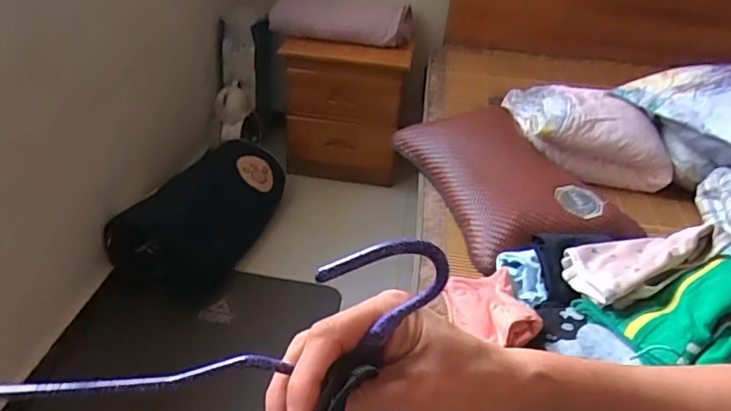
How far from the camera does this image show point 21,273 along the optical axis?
84.49 inches

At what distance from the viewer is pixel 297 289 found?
151.2cm

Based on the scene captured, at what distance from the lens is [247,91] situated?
6.155 feet

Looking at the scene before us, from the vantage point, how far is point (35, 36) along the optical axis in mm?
1611

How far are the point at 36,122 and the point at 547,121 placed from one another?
1675mm

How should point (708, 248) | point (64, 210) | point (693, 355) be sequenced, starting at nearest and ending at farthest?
1. point (693, 355)
2. point (708, 248)
3. point (64, 210)

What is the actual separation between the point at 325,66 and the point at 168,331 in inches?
36.75

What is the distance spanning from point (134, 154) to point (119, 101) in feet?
0.756

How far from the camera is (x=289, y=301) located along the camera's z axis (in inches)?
58.49

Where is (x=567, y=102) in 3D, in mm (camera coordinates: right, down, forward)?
(424, -217, 1127)

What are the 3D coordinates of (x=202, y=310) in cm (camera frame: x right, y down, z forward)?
(-42.4, 27.3, 139.9)

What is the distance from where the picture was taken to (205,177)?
1.587 metres

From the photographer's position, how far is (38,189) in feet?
6.521

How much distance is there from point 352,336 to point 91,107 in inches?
75.09

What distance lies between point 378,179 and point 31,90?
124.9 cm

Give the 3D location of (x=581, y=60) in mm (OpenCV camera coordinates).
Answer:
(755, -507, 1877)

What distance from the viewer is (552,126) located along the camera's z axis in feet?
3.493

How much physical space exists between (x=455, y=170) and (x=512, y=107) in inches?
12.46

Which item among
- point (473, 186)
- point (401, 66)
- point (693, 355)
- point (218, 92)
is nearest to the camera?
point (693, 355)

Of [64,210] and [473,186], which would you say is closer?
[473,186]

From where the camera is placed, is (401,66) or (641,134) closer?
(641,134)

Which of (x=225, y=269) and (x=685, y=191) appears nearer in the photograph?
(x=685, y=191)

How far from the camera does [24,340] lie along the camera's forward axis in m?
2.213
